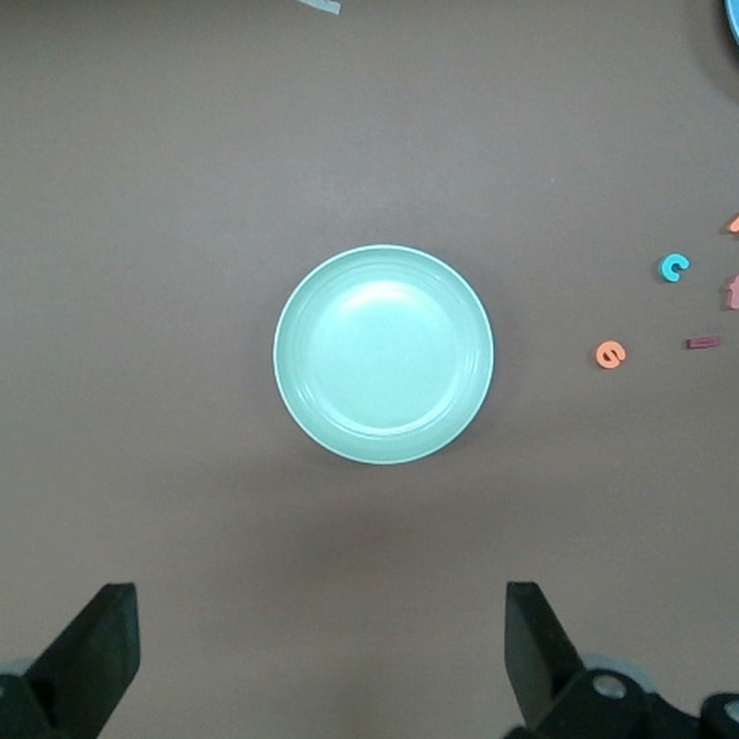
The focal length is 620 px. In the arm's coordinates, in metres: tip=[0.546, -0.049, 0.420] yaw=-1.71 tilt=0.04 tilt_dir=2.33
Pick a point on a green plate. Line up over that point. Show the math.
Green plate: pixel (384, 354)
Going straight down, the gripper lands at: (364, 373)
Offset right in the picture ≈ 0.019 m
Offset up in the picture ≈ 0.018 m
Picture right, in the arm's axes = (cos(yaw), sin(yaw)) = (cos(-1.71), sin(-1.71)) = (-0.139, -0.990)
Picture up, in the arm's axes = (-sin(yaw), cos(yaw)) = (0.990, -0.139)
Move = offset right · picture right + offset up · picture up = 0.019 · (-0.139, -0.990) + 0.018 · (0.990, -0.139) = (0.015, -0.021) m
New position = tip + move = (0.546, -0.049) + (0.015, -0.021) = (0.561, -0.070) m
Distance to move = √(0.015² + (-0.021)²) = 0.026 m
Lined up before moving (within 0.02 m)? 0.026 ≥ 0.02, so no
